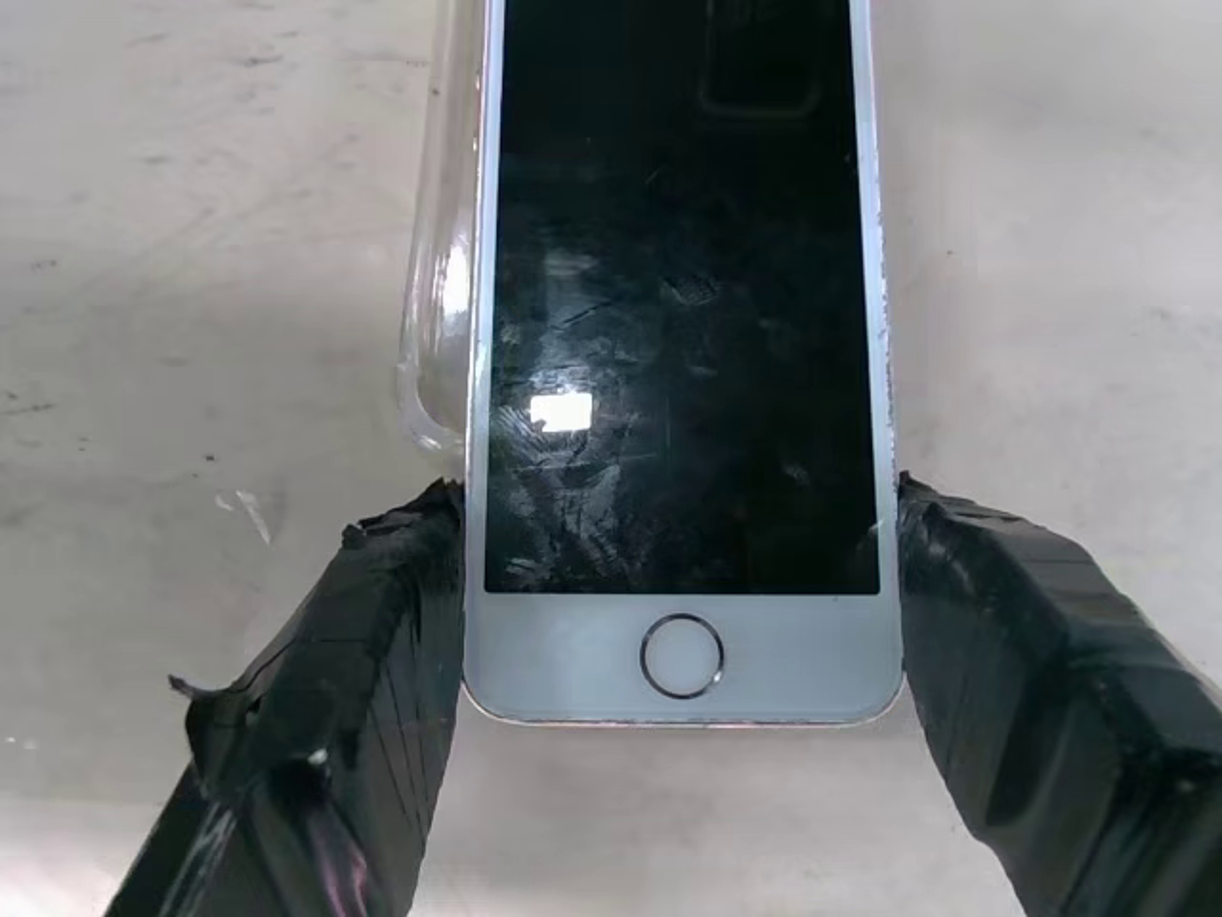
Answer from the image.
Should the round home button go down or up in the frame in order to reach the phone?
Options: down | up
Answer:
up
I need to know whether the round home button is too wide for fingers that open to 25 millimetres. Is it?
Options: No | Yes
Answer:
No
